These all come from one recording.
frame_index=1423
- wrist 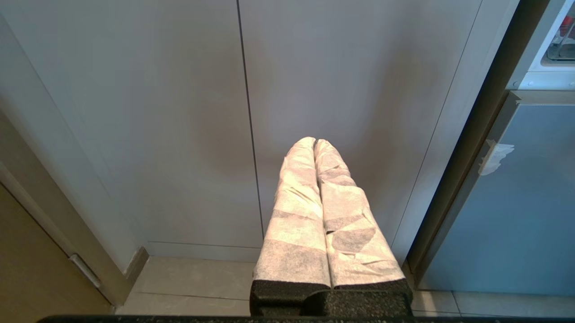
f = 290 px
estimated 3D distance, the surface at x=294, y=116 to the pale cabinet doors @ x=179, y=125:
29.9 centimetres.
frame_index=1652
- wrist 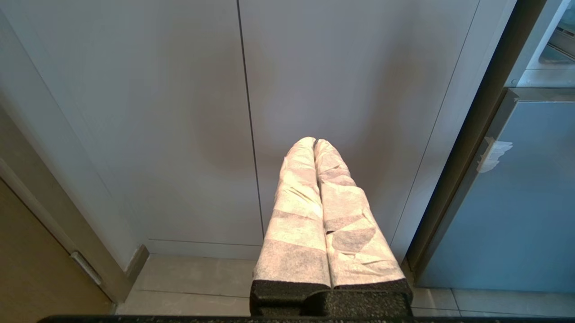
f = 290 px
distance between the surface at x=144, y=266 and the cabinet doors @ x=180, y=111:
78.3 centimetres.
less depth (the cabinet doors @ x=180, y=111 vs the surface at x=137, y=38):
The surface at x=137, y=38.
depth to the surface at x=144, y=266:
120.3 centimetres.
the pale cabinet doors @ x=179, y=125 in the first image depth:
76.8 centimetres.
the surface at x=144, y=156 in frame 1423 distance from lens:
84.8 centimetres.
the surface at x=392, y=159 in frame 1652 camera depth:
80.4 centimetres.
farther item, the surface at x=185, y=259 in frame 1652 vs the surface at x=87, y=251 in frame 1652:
The surface at x=185, y=259 in frame 1652.
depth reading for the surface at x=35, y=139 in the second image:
69.7 centimetres.
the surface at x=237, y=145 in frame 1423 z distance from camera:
80.1 centimetres.
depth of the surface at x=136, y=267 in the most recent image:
116.2 centimetres.
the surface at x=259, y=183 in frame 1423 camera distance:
89.3 centimetres.
